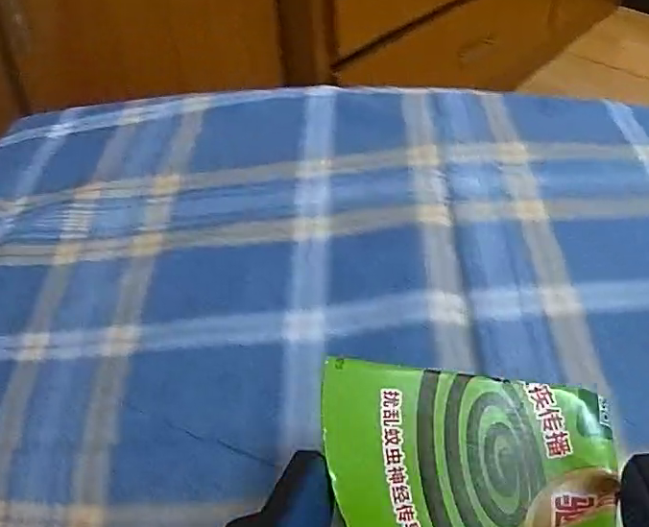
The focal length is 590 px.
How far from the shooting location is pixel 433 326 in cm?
18.4

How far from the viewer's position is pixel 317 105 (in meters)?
0.29

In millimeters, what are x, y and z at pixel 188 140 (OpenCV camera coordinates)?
(-69, -60, 282)

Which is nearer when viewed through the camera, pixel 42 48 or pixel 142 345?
pixel 142 345

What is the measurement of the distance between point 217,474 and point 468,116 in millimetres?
199

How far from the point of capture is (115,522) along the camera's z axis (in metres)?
0.15

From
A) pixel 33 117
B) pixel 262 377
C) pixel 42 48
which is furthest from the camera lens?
pixel 42 48

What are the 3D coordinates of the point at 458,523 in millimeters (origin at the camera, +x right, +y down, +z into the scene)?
(24, 50, 103)

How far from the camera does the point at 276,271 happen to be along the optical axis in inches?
8.27

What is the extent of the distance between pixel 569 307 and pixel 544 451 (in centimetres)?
8.4

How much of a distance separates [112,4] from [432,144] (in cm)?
50.4

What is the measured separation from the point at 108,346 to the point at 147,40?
1.784 ft

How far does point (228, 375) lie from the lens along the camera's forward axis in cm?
18.0

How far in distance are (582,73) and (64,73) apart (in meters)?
1.32

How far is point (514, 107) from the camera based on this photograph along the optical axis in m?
0.28

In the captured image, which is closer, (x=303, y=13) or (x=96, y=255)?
(x=96, y=255)

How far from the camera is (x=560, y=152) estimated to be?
9.69 inches

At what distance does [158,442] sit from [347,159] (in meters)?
0.14

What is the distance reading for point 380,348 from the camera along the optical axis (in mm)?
181

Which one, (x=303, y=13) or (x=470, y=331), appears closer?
(x=470, y=331)

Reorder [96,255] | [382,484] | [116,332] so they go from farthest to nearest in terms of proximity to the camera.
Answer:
1. [96,255]
2. [116,332]
3. [382,484]

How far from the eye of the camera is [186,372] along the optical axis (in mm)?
184

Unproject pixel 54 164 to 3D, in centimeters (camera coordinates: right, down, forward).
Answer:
(-14.5, -5.3, 28.7)
